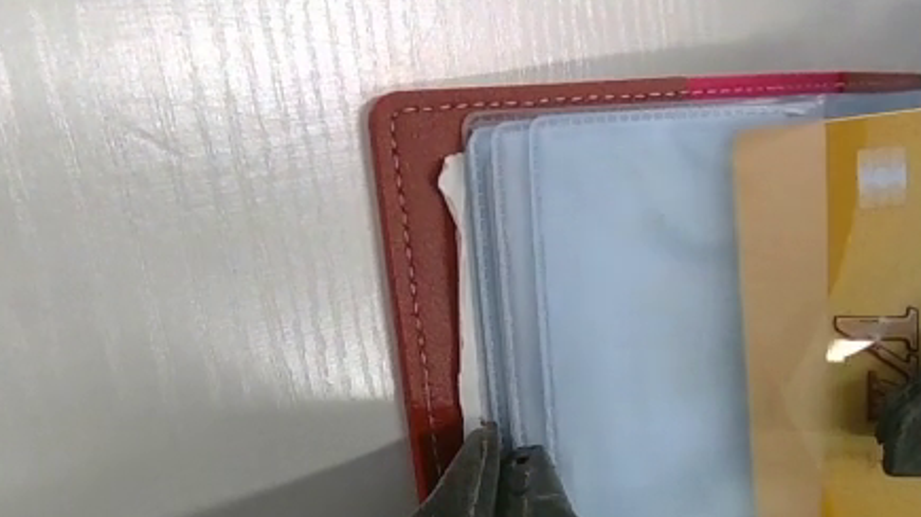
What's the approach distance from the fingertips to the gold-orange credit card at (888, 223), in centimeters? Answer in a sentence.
The forward distance from the fingertips along the approach axis to the gold-orange credit card at (888, 223) is 3.4 centimeters.

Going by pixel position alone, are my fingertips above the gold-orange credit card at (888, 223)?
No.

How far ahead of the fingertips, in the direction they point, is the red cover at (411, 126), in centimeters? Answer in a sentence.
For the fingertips to be even with the red cover at (411, 126), the arm must advance 3.5 centimeters.

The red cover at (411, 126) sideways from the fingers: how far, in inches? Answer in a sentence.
Compared with the fingertips, the red cover at (411, 126) sits off to the side by 0.7 inches to the left.

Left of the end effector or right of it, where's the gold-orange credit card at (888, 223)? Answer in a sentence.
In the photo, the gold-orange credit card at (888, 223) is found to the right of the gripper.

